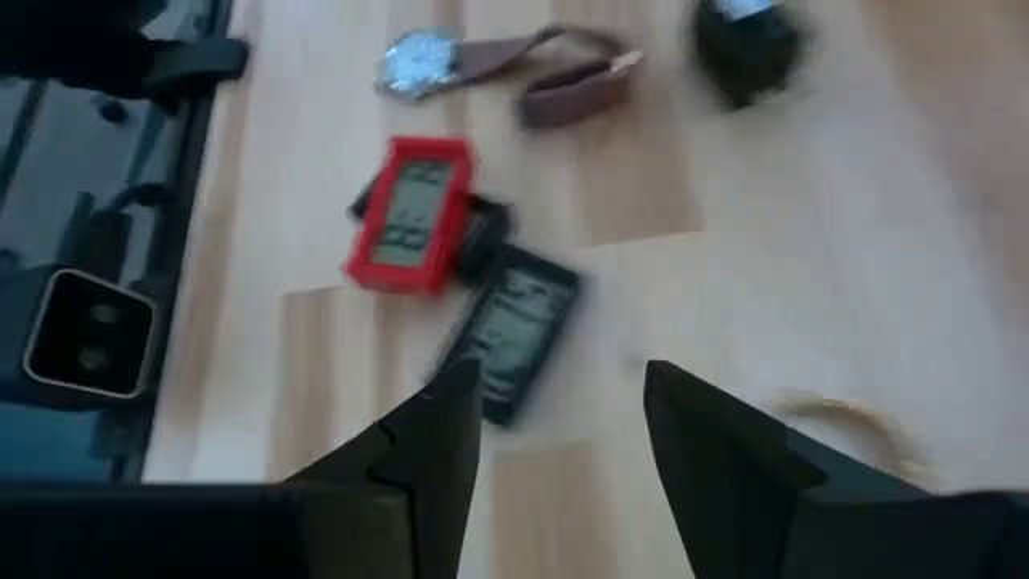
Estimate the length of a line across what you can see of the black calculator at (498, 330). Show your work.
Real size ≈ 3.3 cm
Opposite edges: (468, 315), (549, 355)
Size in pixels = √((549 − 468)² + (355 − 315)²) = 90 px
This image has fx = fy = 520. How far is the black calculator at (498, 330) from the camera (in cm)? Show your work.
Distance = focal length × real size ÷ size in pixels = 520 × 3.3 ÷ 90 = 19.1 cm
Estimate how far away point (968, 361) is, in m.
0.16
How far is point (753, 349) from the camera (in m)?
0.18
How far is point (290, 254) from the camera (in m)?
0.23
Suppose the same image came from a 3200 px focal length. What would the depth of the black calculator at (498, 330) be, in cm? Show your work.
Distance = focal length × real size ÷ size in pixels = 3200 × 3.3 ÷ 90 = 117.3 cm
